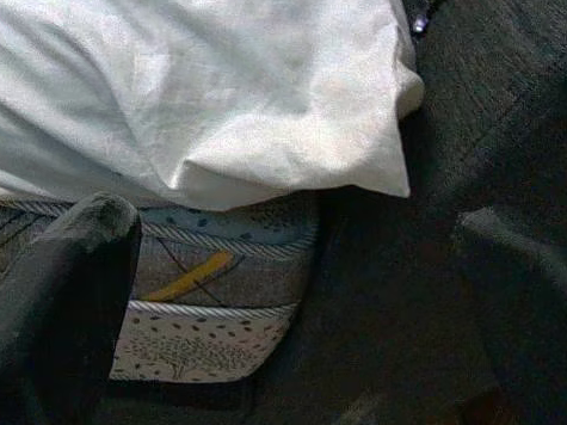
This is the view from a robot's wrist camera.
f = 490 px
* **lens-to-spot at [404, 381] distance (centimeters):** 45
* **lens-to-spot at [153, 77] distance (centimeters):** 26
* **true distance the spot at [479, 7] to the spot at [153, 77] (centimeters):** 17
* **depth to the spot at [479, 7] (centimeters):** 25
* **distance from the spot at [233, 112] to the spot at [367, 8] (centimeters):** 9
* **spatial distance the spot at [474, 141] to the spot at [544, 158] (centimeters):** 3
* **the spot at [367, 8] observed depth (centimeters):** 26
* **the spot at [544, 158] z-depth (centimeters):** 23
